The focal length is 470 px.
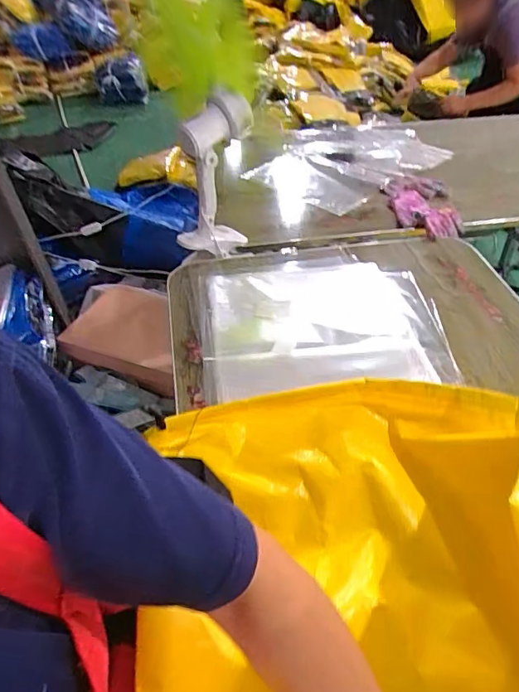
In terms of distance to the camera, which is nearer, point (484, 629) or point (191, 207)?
point (484, 629)

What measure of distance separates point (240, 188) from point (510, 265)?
3.432 feet

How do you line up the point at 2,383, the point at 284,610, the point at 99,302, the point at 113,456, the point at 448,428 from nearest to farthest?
the point at 2,383 < the point at 113,456 < the point at 284,610 < the point at 448,428 < the point at 99,302

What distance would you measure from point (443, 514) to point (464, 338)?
1.193ft

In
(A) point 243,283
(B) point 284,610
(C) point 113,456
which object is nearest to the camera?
(C) point 113,456

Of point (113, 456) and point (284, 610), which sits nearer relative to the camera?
point (113, 456)

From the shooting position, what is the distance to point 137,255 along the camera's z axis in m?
1.57

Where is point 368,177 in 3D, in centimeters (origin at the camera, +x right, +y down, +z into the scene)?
(27.3, -41.2, 118.1)

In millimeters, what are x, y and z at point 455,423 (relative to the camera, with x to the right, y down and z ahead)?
(242, 96, 549)

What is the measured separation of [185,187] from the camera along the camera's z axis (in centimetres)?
216.2

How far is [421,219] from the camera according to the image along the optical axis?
969 millimetres

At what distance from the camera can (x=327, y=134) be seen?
1345 mm

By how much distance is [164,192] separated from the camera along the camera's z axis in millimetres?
2151

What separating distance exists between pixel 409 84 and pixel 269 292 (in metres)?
1.90

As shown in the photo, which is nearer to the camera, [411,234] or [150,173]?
[411,234]

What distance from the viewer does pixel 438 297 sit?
0.83 meters

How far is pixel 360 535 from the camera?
0.49 m

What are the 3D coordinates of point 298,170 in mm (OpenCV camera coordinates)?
(100, -429, 1196)

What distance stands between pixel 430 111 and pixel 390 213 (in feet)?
4.84

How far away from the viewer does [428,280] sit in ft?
2.86

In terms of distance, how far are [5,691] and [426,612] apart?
14.14 inches

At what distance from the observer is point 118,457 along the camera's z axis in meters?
0.26

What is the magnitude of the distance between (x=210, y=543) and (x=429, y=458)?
1.074 feet
